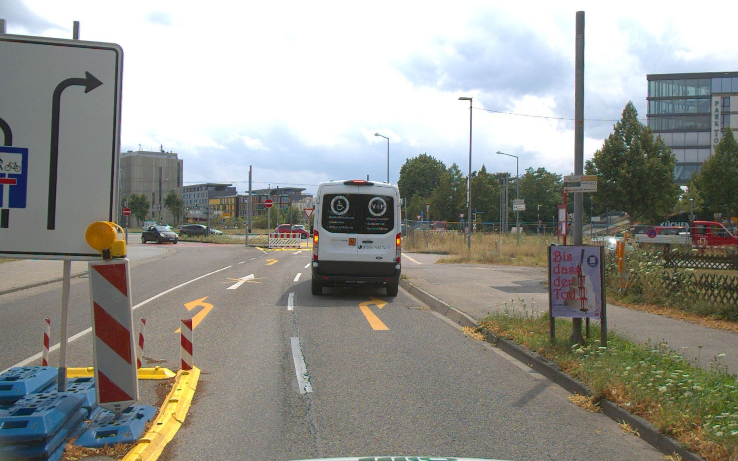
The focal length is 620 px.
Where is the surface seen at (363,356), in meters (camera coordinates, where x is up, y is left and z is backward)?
(-1.52, 0.14, -7.60)

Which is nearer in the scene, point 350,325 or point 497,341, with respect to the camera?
point 497,341

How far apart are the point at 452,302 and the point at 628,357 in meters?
5.28

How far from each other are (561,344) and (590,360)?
1004 millimetres

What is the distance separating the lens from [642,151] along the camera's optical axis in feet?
215

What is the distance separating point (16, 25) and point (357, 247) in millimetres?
9185

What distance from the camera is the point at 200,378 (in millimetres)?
6384

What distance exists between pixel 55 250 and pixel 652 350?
560 cm

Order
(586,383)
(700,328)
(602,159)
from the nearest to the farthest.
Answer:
(586,383) → (700,328) → (602,159)

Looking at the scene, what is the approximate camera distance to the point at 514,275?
18.4 meters

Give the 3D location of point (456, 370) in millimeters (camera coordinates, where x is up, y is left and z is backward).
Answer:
(-1522, -906, -6894)

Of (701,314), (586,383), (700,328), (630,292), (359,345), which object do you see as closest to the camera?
(586,383)

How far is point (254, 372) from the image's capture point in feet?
21.1

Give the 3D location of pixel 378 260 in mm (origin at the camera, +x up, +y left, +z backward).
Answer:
(-675, -67, -13008)

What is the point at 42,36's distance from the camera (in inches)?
199

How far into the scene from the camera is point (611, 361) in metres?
6.72

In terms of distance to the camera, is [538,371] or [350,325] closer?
[538,371]

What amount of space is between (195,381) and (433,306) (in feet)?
23.1

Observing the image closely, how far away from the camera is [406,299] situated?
13624 mm

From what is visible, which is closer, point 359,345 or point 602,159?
point 359,345

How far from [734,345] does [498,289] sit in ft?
21.7

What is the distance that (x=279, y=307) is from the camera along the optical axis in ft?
39.0

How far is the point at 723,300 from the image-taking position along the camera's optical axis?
1000 cm
